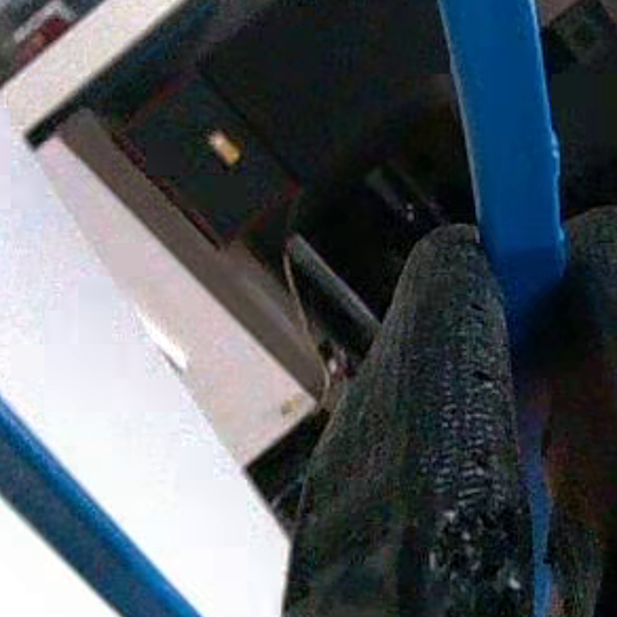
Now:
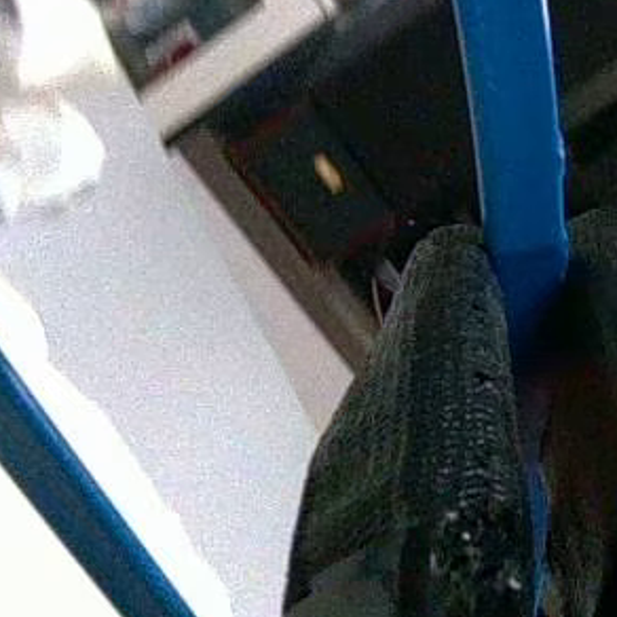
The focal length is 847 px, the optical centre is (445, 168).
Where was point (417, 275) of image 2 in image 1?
on the gripper
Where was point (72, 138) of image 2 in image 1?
out of view
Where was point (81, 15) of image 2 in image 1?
out of view
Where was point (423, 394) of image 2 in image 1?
on the gripper
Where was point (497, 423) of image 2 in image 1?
on the gripper
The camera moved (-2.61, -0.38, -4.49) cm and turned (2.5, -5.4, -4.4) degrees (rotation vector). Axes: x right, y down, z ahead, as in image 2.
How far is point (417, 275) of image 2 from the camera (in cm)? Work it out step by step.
Match in image 1: it moves with the camera, so can't triangulate
Estimated depth ≈ 8.5 cm
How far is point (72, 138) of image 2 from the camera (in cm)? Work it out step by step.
Match in image 1: out of view, so can't triangulate
Estimated depth ≈ 52.8 cm
